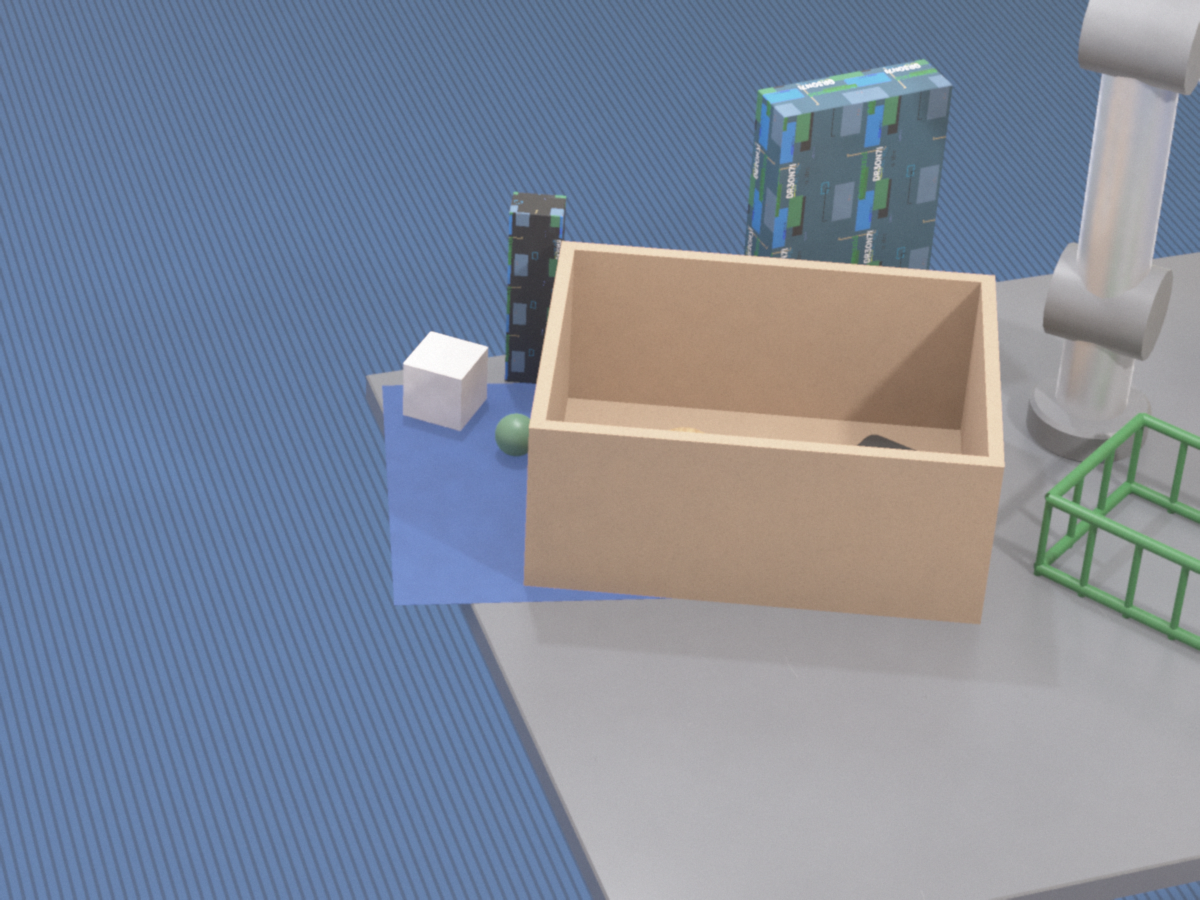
<question>Find the distance between the point at (1030, 282) and the camera. I need it in meters.</question>
<answer>Close to 3.02 m.</answer>
<question>Where along the depth axis is the ball near (513, 434), counting from the camera, in meters?</question>
<answer>I'd say 2.71 m.</answer>
<question>How much further from the camera does the point at (969, 253) appear to be than the cube near (445, 381), in meters?</question>
<answer>1.82 m.</answer>
<question>In this picture, how far from the camera is the point at (861, 540), in meters?</question>
<answer>Estimated at 2.52 m.</answer>
<question>For this image, determine the depth of the box near (849, 167). I need it in meters.</question>
<answer>The box near (849, 167) sits about 2.76 m away.</answer>
<question>Less than 1.5 m from the camera: is that where the point at (896, 355) is? Write 1 for yes and 0 for no.</question>
<answer>0</answer>
<question>What's the camera depth reading for the point at (1102, 486), in meters?</question>
<answer>It's about 2.67 m away.</answer>
